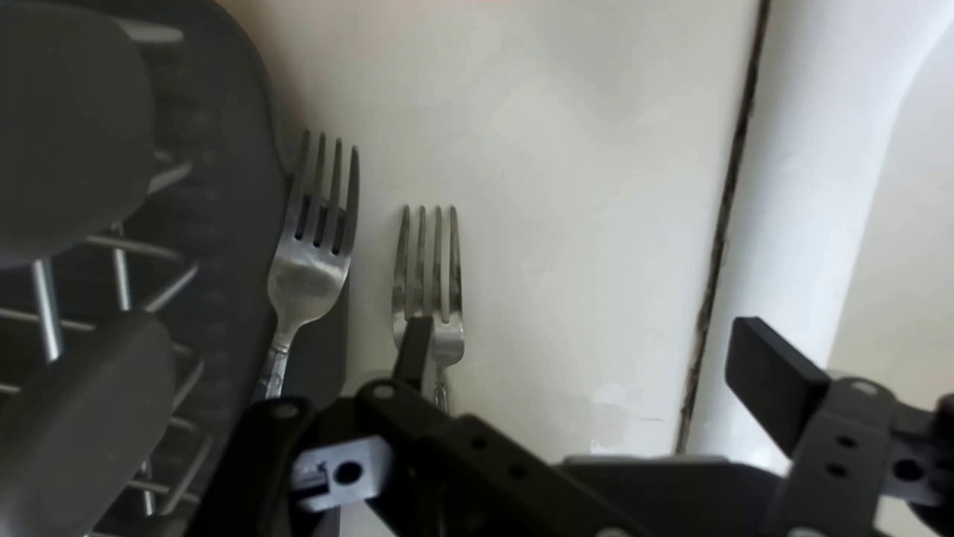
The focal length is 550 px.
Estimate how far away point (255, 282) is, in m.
0.193
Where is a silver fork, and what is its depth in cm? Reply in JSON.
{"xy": [449, 318], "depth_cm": 20.0}
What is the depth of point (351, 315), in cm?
21.5
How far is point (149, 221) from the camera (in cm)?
18.6
